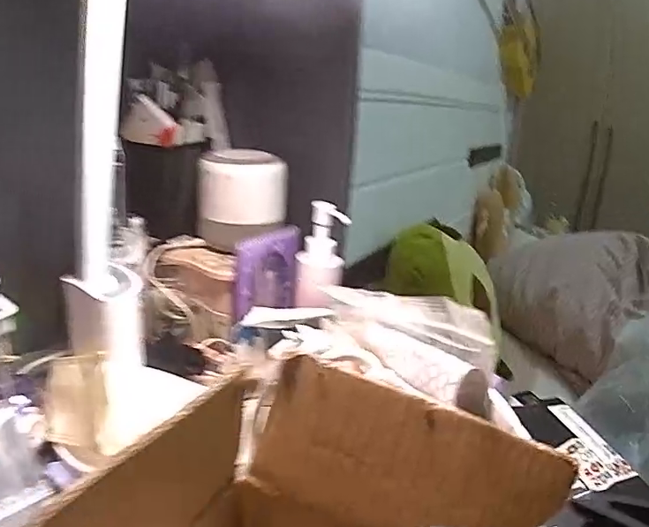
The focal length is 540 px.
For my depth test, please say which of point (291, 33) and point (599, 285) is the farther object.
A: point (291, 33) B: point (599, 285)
B
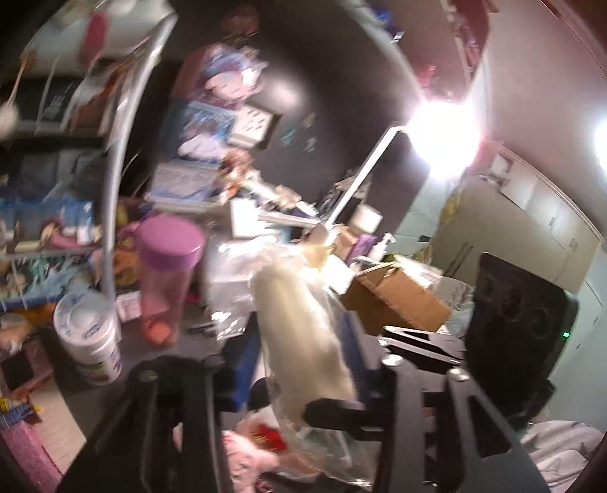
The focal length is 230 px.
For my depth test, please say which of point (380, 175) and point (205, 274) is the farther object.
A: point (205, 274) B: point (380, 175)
B
